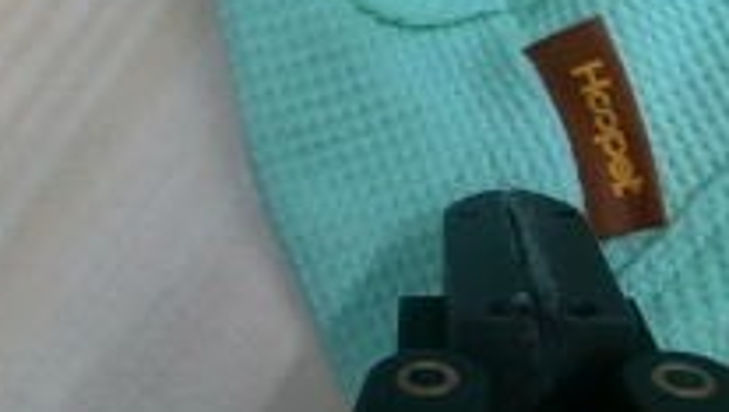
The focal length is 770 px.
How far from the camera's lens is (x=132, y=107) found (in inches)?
5.00

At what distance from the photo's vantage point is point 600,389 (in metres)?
0.073

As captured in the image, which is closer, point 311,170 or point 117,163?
point 311,170

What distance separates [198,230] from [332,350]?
0.028 metres

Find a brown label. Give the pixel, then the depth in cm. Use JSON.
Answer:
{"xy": [596, 117], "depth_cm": 9.8}

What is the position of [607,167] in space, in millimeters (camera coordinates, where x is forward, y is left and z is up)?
(97, -32, 5)

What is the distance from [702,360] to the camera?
0.070 meters

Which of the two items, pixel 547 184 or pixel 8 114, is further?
pixel 8 114

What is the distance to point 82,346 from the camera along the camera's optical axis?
11.7 cm

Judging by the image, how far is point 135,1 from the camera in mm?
133

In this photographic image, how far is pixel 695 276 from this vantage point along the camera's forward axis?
92 millimetres

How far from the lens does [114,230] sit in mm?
121

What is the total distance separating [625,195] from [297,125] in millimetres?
44

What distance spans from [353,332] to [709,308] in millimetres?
46

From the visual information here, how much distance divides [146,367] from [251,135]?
3.8cm

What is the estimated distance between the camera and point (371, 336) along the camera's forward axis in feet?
0.317

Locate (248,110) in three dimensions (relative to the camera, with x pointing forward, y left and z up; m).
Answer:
(0.120, 0.017, 0.015)

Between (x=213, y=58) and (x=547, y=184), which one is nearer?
(x=547, y=184)
